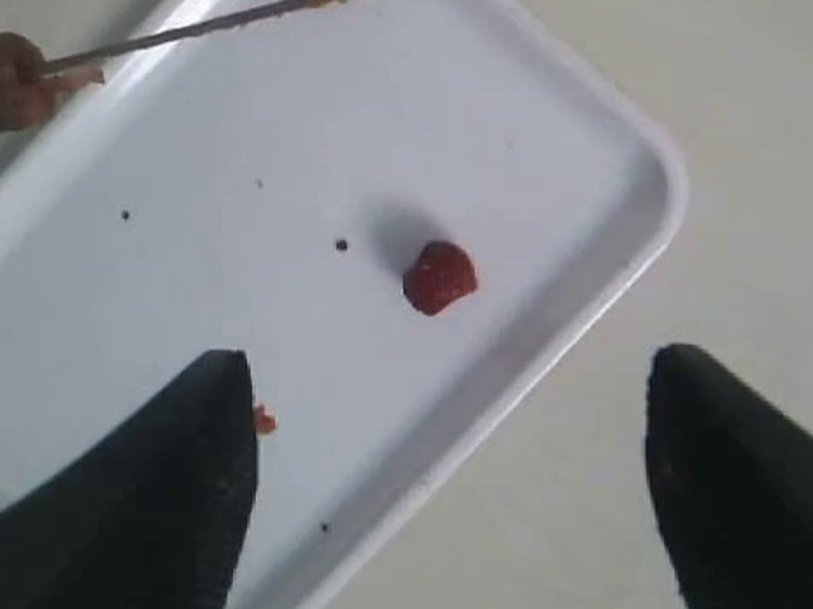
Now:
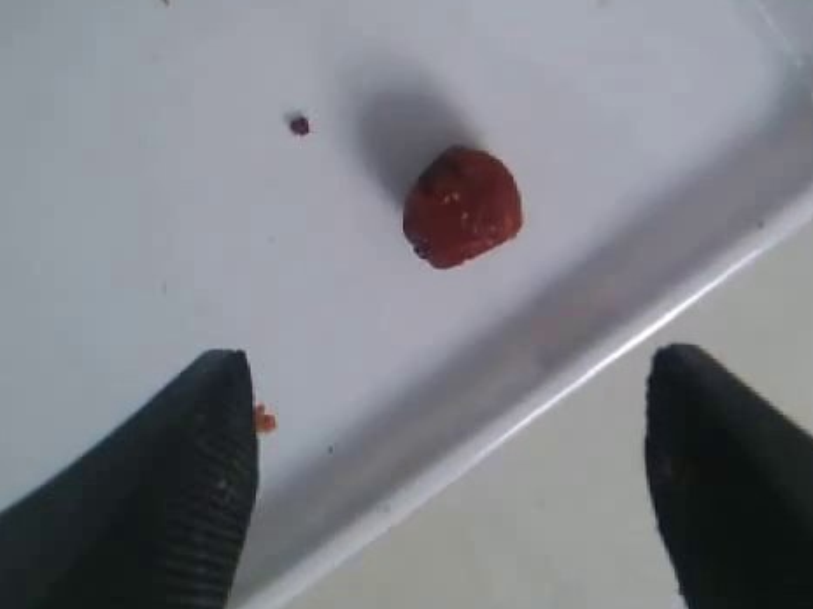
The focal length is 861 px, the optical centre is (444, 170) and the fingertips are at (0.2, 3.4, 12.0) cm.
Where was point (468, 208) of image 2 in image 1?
[436, 270]
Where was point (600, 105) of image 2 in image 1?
[518, 206]
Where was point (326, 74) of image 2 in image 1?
[353, 212]
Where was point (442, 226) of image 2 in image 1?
[424, 285]
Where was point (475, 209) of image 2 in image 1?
[441, 271]
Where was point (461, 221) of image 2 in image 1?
[433, 279]
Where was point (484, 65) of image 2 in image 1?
[445, 192]
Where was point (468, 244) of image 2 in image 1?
[441, 294]
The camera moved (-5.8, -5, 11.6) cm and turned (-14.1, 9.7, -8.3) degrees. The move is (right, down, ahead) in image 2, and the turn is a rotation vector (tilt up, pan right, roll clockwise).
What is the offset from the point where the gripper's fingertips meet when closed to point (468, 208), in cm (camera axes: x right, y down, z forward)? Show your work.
Same point in image 1: (436, 270)
Lens distortion: small
With the camera's turn undone = (436, 270) rotated by (14.1, -9.7, 8.3) degrees = (289, 44)
Disparity in x = 289 - 468 = -179 px
Pixels from centre = 289 - 444 = -155 px
Depth = (focal length * move right - pixels from centre * move ahead) / disparity = (861 * (-5.8) - (-155) * 11.6) / (-179) = (-4993.8 - (-1798)) / (-179) = -3195.8 / (-179) = 17.9 cm
Right of the camera = (x - centre x) * depth / focal length = (468 - 444) * 17.9 / 861 = 0.5 cm
Down from the camera = (y - centre y) * depth / focal length = (208 - 170) * 17.9 / 861 = 0.8 cm
From the fingertips = (right, down, depth) - fingertips = (0.5, 0.8, 17.9) - (0.2, 3.4, 12.0) = (0.3, -2.6, 5.9) cm
Between the fingers? no
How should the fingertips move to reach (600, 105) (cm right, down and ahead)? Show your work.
Same point in image 1: (518, 206)
Lens distortion: small
With the camera's turn undone = (518, 206) rotated by (14.1, -9.7, 8.3) degrees = (381, -8)
Disparity in x = 381 - 600 = -219 px
Pixels from centre = 381 - 444 = -63 px
Depth = (focal length * move right - pixels from centre * move ahead) / disparity = (861 * (-5.8) - (-63) * 11.6) / (-219) = (-4993.8 - (-730.8)) / (-219) = -4263 / (-219) = 19.5 cm
Right of the camera = (x - centre x) * depth / focal length = (600 - 444) * 19.5 / 861 = 3.5 cm
Down from the camera = (y - centre y) * depth / focal length = (105 - 170) * 19.5 / 861 = -1.5 cm
From the fingertips = (right, down, depth) - fingertips = (3.5, -1.5, 19.5) - (0.2, 3.4, 12.0) = (3.3, -4.9, 7.5) cm
Between the fingers? no
